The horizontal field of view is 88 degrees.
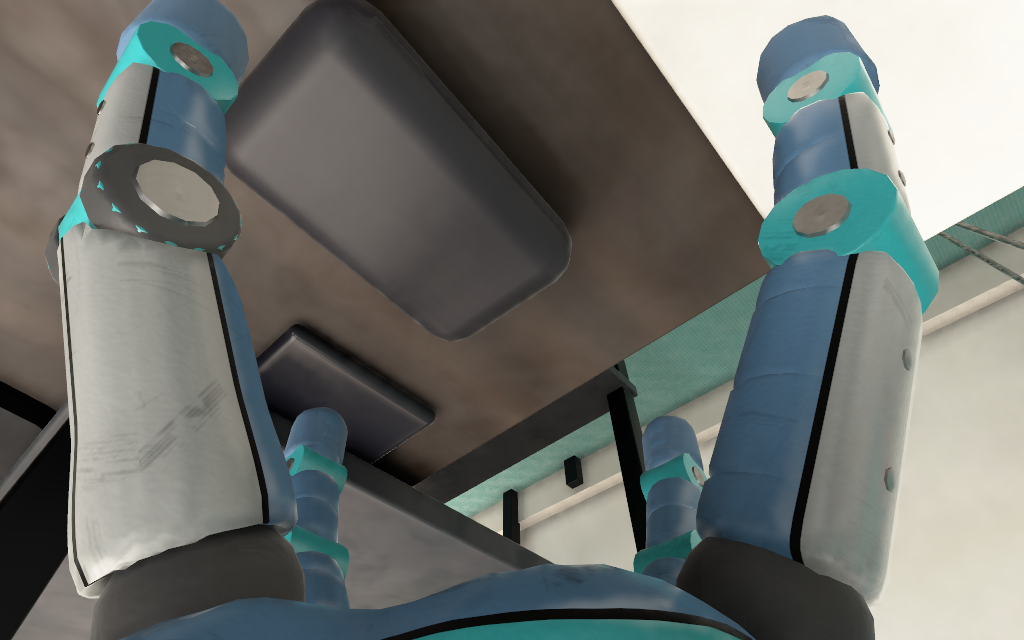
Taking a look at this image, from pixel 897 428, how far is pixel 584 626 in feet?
0.124

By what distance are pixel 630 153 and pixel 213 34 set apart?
0.390 ft

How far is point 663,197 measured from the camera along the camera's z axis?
175 mm

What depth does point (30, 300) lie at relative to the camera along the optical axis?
0.200 m

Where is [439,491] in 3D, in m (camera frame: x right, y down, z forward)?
(-0.096, 0.226, 0.698)

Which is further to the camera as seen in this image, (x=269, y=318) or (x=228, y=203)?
(x=269, y=318)

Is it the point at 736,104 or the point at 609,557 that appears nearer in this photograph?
the point at 736,104

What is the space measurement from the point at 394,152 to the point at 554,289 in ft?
0.276

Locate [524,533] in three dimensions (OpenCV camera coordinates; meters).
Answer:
(0.037, 0.624, 1.550)

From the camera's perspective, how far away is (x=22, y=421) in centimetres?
22.9

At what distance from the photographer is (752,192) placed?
0.169m

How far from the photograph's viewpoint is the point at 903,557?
2.965 ft

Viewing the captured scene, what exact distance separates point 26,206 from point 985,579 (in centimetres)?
118.3

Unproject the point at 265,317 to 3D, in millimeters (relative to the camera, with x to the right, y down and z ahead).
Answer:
(-96, -1, 206)

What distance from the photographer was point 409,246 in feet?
0.505

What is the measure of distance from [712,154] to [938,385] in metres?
1.153

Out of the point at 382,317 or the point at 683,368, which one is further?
the point at 683,368

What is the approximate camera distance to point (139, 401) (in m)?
0.046

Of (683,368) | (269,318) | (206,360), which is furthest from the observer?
(683,368)

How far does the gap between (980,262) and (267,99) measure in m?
1.359

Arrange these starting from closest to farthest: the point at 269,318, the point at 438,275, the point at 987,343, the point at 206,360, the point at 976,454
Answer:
the point at 206,360, the point at 438,275, the point at 269,318, the point at 976,454, the point at 987,343

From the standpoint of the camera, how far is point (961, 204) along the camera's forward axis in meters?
0.172

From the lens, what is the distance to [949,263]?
1094mm
